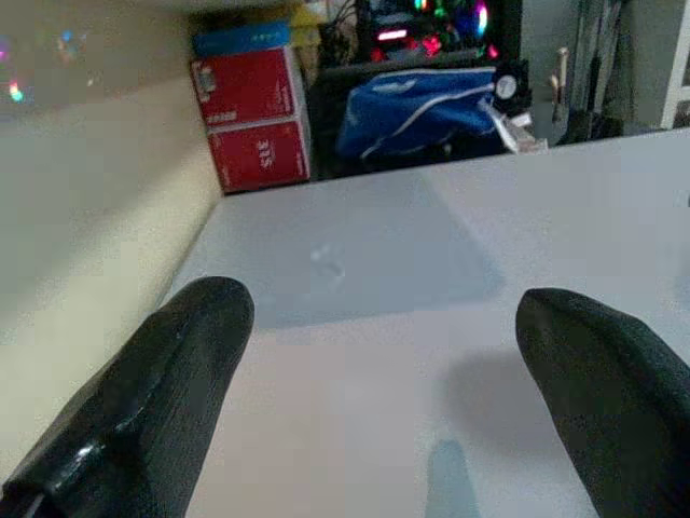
Need depth of the spot at <546, 309> from the camera. I need it in centimetres. Leave out the unit.
=> 9.1
Depth to the spot at <237, 359>, please. I need it in centimetres. Leave out the unit.
=> 9.6
please estimate depth for the blue bag near <426, 109>
I need it in centimetres. Leave out the unit.
=> 76.3
I want the one farther from the camera, the spot at <386, 140> or the spot at <142, 188>.
=> spot at <386, 140>
Which one is more in the foreground, the spot at <110, 285> or the spot at <198, 239>?
=> spot at <110, 285>
Camera-to-spot at <106, 400> range? I need it in centimetres. Leave out the unit.
=> 5.9
